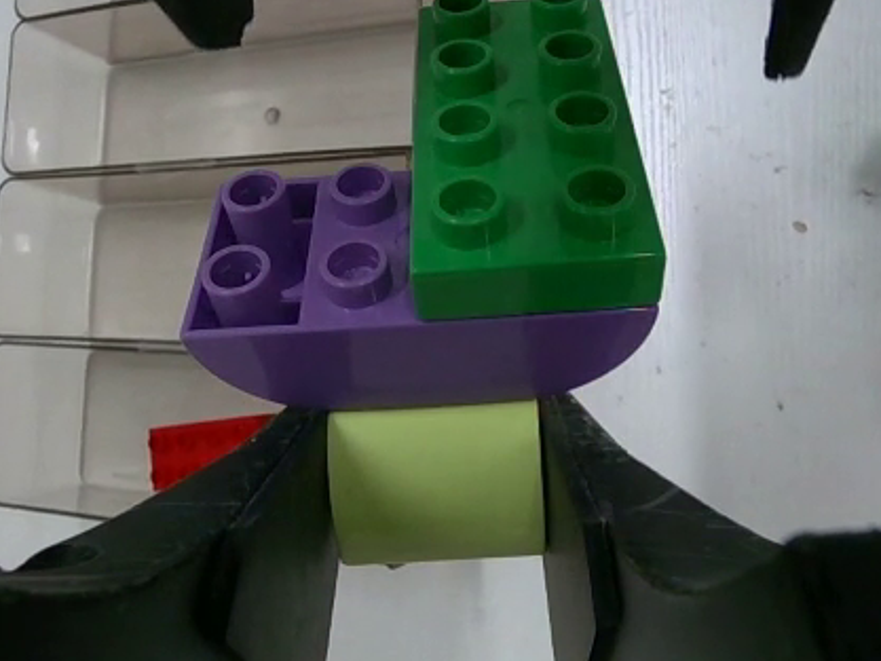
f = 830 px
Input: What gripper opening do I need for the green lego near (533, 201) in centimeters? Return JSON.
Output: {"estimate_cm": 3.0}
Input: What distance is the green lego near (533, 201) from the camera at in centimeters? Return JSON.
Output: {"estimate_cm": 10.7}
Input: How far would I have to move to get from the green lego near (533, 201) to the purple brick near (303, 317) in a straight line in centimeters? Return JSON.
Output: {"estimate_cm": 3.4}
